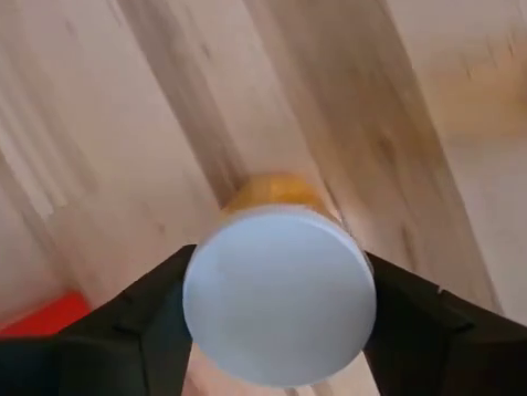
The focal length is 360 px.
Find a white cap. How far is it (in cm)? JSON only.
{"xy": [281, 289], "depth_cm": 7.8}
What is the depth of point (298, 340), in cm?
8.0
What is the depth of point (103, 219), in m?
0.168
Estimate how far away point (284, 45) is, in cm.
13.2
